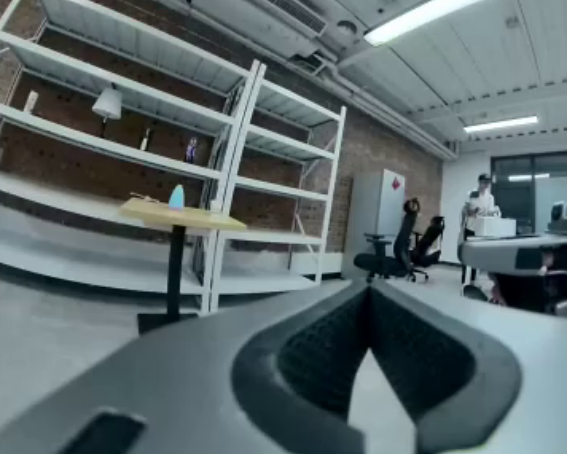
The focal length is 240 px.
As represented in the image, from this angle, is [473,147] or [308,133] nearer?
[308,133]

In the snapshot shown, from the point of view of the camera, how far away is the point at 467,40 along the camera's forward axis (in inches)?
57.82

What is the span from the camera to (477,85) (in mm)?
2099

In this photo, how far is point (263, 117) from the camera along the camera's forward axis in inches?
99.62

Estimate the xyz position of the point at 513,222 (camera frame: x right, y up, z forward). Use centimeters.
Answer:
(276.8, -11.8, 211.4)

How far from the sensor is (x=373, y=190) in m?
2.83

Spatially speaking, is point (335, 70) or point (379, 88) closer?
point (335, 70)

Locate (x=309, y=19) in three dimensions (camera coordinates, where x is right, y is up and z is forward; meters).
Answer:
(0.104, 1.905, 1.748)

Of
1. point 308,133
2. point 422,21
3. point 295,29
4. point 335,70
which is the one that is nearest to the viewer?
point 422,21

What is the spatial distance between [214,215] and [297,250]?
150.4 cm

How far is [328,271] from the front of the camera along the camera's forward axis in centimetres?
315.0

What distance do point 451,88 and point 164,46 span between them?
3.44m

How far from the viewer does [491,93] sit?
2.13m

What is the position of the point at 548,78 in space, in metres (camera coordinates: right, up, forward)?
(3.159, 1.695, 1.350)

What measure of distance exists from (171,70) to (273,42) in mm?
1072

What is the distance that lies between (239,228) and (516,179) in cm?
524.8

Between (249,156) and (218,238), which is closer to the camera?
(218,238)

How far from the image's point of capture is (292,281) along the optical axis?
237.6 cm

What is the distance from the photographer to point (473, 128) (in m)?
2.60

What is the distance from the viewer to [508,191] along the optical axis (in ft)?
11.24

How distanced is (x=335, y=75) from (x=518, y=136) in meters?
4.12

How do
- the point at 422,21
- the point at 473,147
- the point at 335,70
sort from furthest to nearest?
the point at 473,147 → the point at 335,70 → the point at 422,21

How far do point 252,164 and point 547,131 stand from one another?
5.19 meters
